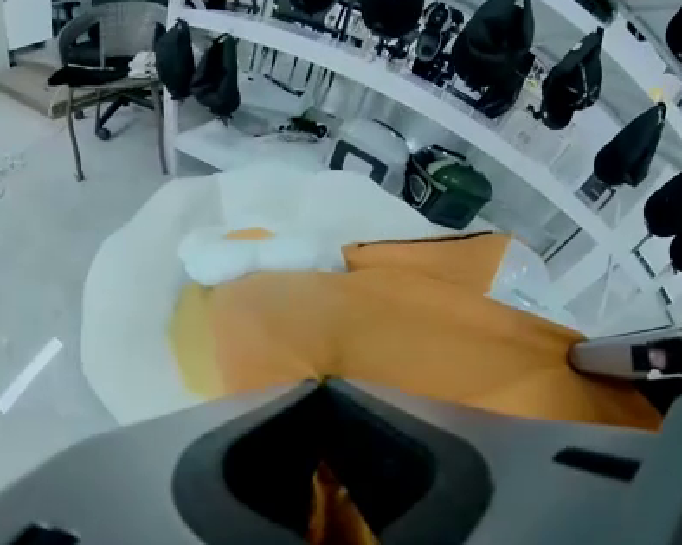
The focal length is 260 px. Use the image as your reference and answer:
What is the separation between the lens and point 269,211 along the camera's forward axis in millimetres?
653

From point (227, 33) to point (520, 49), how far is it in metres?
0.74

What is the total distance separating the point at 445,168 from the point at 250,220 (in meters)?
0.75

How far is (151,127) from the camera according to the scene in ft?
3.54

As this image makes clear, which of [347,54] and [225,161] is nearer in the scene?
[347,54]

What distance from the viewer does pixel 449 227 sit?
1.09 metres

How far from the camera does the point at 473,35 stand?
1.258 feet

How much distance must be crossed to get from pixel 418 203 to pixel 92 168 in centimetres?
142.5

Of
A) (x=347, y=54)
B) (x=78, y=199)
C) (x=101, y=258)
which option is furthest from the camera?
(x=78, y=199)

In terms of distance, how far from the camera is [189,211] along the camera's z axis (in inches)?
21.02

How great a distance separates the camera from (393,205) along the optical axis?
0.72 metres

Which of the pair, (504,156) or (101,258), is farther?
(504,156)

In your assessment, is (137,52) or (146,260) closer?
(146,260)

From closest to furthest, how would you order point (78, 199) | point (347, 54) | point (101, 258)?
point (101, 258)
point (347, 54)
point (78, 199)

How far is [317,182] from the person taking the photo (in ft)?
2.33

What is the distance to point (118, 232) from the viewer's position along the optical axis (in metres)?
0.45

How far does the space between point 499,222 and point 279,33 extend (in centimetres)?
134.5

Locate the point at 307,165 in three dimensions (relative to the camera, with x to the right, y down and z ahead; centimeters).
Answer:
(-13.3, -43.6, 99.5)

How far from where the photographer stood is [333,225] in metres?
0.69

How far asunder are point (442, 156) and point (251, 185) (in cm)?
76.0

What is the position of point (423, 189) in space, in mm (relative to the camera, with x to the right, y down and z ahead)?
(333, -328, 995)

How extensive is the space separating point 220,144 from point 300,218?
566mm

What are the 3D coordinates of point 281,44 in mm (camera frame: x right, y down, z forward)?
(-149, -611, 537)
